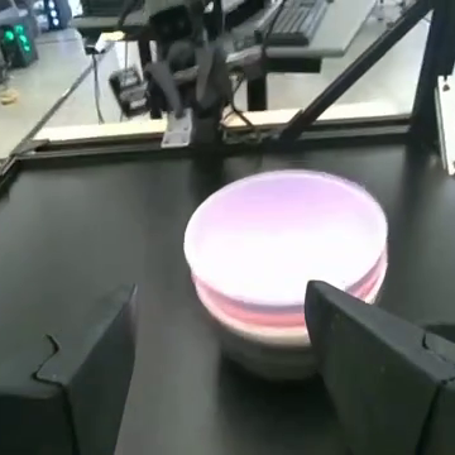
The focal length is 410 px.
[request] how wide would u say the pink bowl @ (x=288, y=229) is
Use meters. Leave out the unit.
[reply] 0.147
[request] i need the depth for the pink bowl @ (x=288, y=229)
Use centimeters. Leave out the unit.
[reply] 36.3
